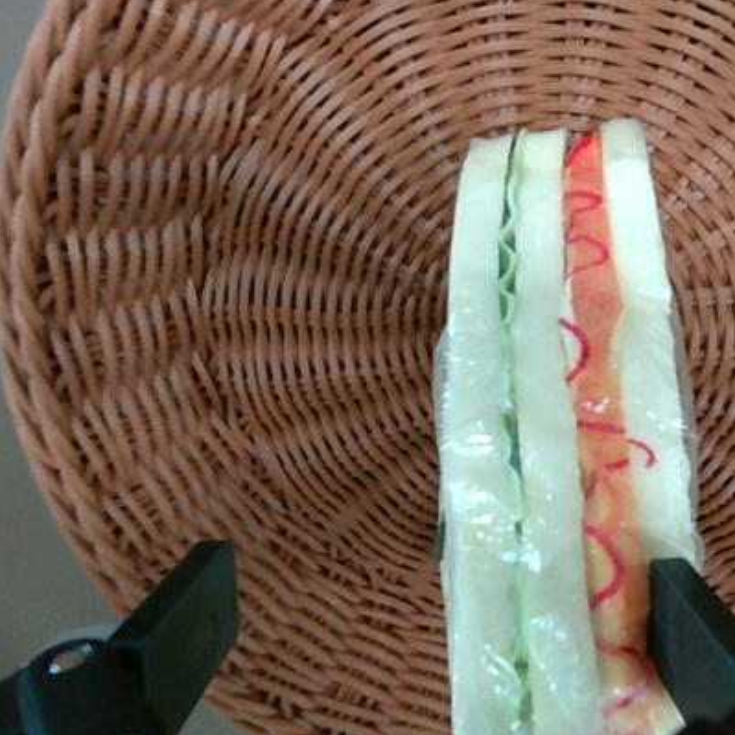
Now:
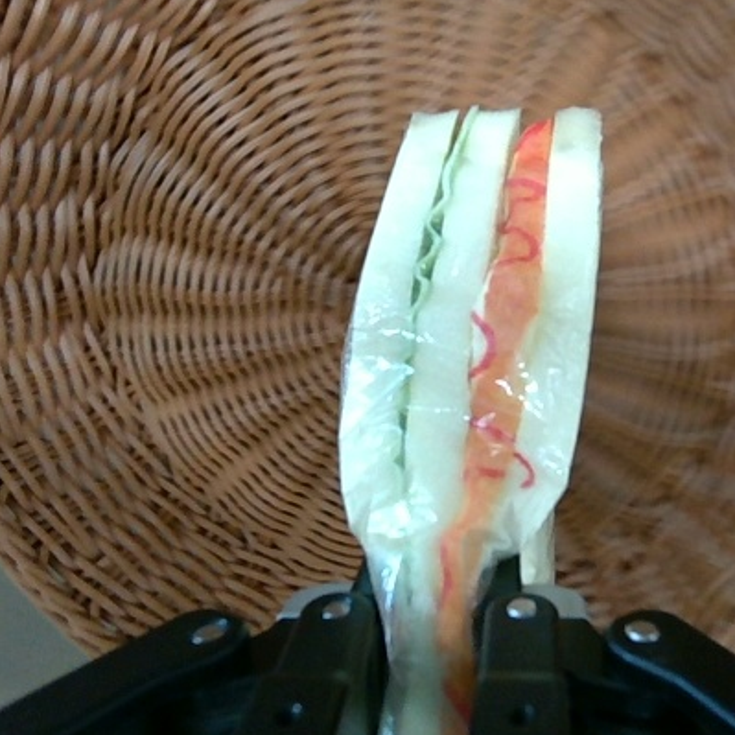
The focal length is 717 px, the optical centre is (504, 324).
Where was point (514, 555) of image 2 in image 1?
moved
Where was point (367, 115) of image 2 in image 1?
[509, 113]
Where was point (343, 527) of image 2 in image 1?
hidden
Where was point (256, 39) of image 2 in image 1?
[381, 33]
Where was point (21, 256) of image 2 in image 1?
[130, 283]
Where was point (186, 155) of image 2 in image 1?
[304, 165]
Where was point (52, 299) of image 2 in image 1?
[162, 327]
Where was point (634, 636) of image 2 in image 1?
on the gripper
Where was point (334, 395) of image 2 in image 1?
hidden
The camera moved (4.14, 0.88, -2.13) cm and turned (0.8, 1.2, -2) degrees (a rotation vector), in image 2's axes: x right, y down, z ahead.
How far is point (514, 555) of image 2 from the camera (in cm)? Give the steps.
In image 1: it moved, so can't triangulate
Estimated depth ≈ 13.6 cm
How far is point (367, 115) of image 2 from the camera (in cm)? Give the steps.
In image 1: (509, 113)
Lens distortion: small
With the camera's turn undone = (509, 113) rotated by (-0.8, -1.2, 2) degrees = (501, 124)
Shift in x = 501 - 367 = 134 px
Pixels from centre = 501 - 504 = -3 px
Depth = (focal length · move right - pixels from centre · move ahead) / shift = (717 · 4.14 - (-3) · (-2.13)) / 134 = (2968.38 - 6.39) / 134 = 2961.99 / 134 = 22.1 cm
